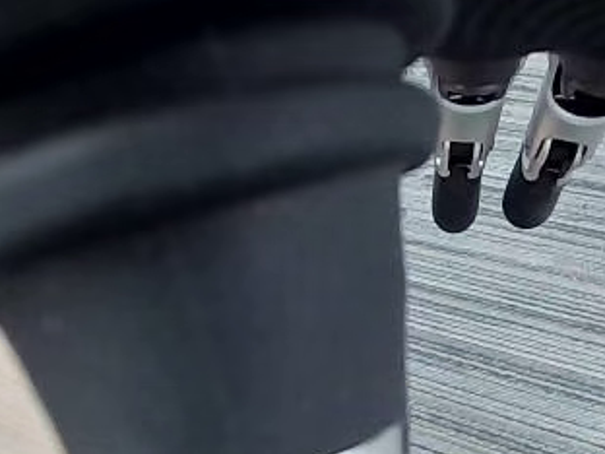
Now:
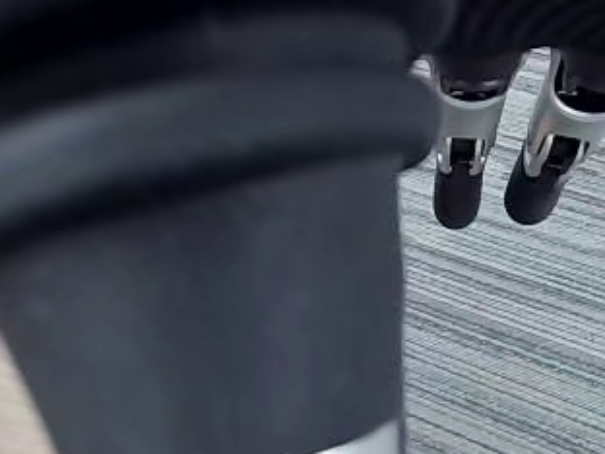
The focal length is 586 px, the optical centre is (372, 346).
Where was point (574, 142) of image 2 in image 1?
on the gripper
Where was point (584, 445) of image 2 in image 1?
[543, 449]
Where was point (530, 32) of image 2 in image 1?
on the gripper
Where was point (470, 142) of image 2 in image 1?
on the gripper
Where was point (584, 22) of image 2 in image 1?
on the gripper
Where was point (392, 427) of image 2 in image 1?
on the gripper
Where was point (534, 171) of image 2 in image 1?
on the gripper
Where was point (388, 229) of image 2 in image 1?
on the gripper
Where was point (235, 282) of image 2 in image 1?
on the gripper
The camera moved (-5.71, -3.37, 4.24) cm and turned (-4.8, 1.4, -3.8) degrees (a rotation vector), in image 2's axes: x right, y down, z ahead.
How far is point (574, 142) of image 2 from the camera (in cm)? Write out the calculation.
Match in image 1: it moves with the camera, so can't triangulate
Depth ≈ 12.9 cm
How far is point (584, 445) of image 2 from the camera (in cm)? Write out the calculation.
Match in image 1: (543, 449)
Lens distortion: small
Corrected for the turn = (543, 449) rotated by (4.8, -1.4, 3.8) degrees = (520, 409)
Disparity in x = 520 - 584 = -64 px
Pixels from centre = 520 - 372 = 148 px
Depth = (focal length · move right - pixels from centre · move ahead) / disparity = (586 · (-5.71) - 148 · 4.24) / (-64) = (-3346.06 - 627.52) / (-64) = -3973.58 / (-64) = 62.1 cm
